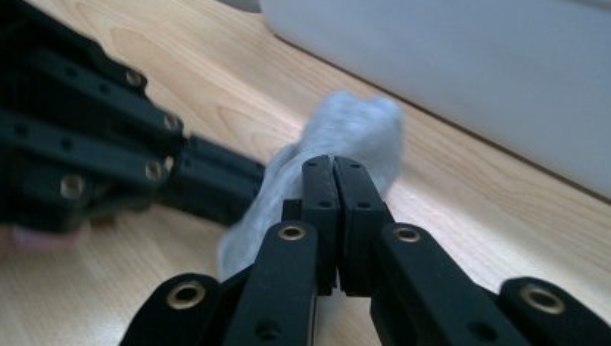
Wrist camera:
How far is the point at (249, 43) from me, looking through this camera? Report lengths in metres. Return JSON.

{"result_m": 0.22}

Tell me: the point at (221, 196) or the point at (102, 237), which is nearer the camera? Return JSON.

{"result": "point at (221, 196)"}

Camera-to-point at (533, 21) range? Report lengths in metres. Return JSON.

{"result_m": 0.11}

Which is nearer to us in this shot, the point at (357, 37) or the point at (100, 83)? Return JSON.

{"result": "point at (100, 83)"}

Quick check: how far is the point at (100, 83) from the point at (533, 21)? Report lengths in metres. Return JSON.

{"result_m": 0.15}

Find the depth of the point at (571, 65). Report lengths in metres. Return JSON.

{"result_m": 0.11}

